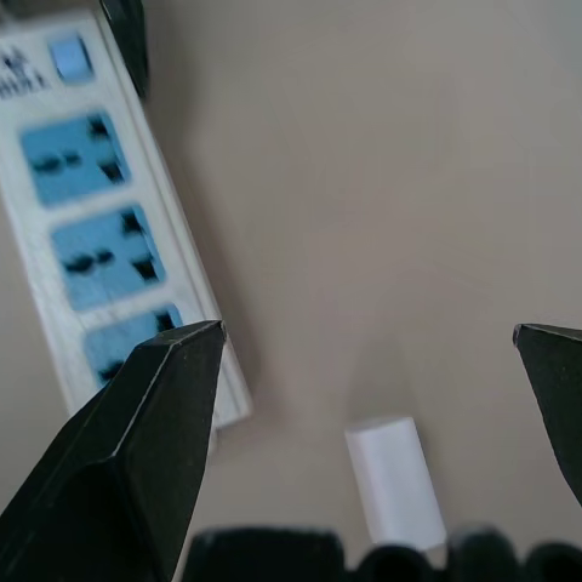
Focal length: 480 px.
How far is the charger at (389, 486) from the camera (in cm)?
18.3
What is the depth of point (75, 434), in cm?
6.1
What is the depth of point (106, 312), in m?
0.174
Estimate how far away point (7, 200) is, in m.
0.176
